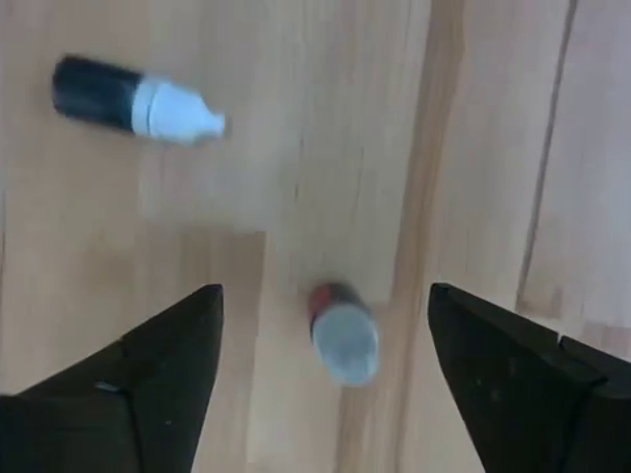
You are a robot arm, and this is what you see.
Tell me how far it is between pixel 257,317 and pixel 305,287. I need it in cm.
2.0 centimeters
Tell me how far it is between pixel 593,200 and pixel 276,108.
1: 11.0 centimeters
2: 23.8 centimeters
3: 51.4 centimeters
4: 111.2 centimeters
1
Tell me how far it is between pixel 258,30 and pixel 141,256.
1: 13.4 centimeters
2: 8.3 centimeters
3: 21.8 centimeters
4: 35.3 centimeters
2
Find the distance between pixel 258,30 and the camera.
1: 13.3 centimeters
2: 7.1 centimeters
1
